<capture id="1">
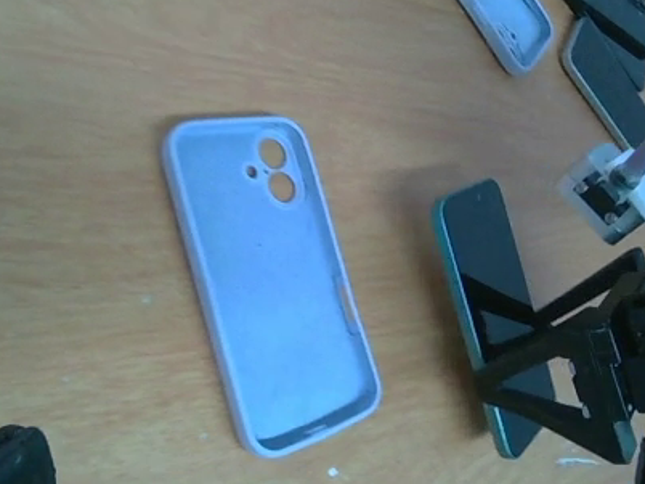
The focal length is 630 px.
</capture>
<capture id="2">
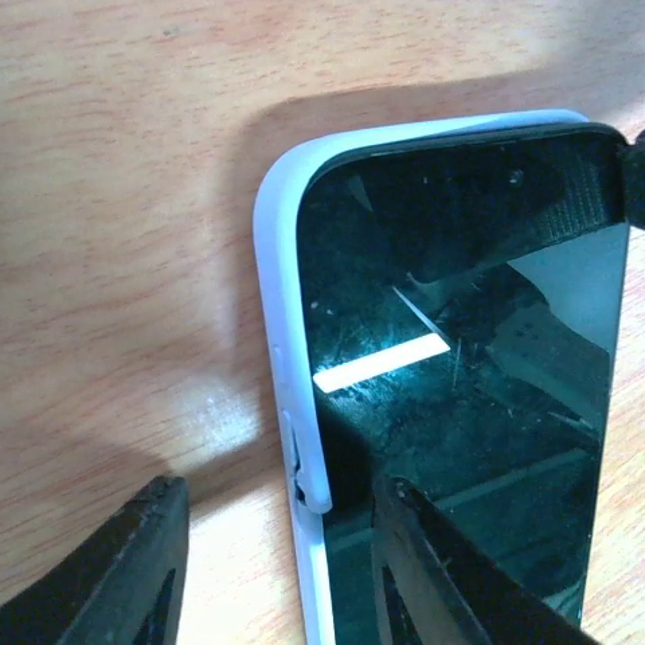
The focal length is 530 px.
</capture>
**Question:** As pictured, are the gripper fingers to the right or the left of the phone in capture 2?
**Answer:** left

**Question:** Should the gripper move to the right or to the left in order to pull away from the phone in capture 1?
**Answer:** left

